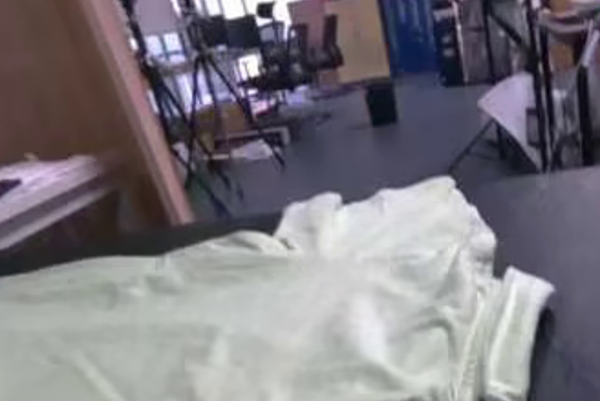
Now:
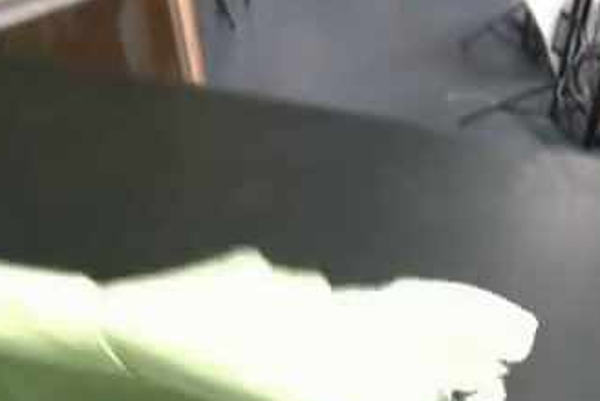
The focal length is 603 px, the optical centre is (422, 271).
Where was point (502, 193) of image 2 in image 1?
[506, 218]
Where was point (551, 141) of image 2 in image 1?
hidden
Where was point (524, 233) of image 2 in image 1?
[541, 243]
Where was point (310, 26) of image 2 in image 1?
[304, 200]
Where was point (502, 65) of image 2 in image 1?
[489, 179]
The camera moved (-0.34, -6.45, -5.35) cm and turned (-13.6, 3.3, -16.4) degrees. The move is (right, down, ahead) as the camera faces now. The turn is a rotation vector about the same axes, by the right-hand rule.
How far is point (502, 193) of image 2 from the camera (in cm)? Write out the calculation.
Same point in image 1: (506, 218)
Lens distortion: small
Corrected for the turn = (506, 218) rotated by (13.6, -3.3, 16.4) degrees = (507, 93)
Disparity in y = 93 - 193 = -100 px
Pixels from centre = 93 - 271 = -178 px
Depth = (focal length * move down - pixels from centre * move ahead) / disparity = (603 * (-6.45) - (-178) * (-5.35)) / (-100) = (-3889.35 - 952.3) / (-100) = -4841.65 / (-100) = 48.4 cm
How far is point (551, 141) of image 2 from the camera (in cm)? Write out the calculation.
Same point in image 1: hidden, so can't triangulate
Depth by eye: about 237.9 cm
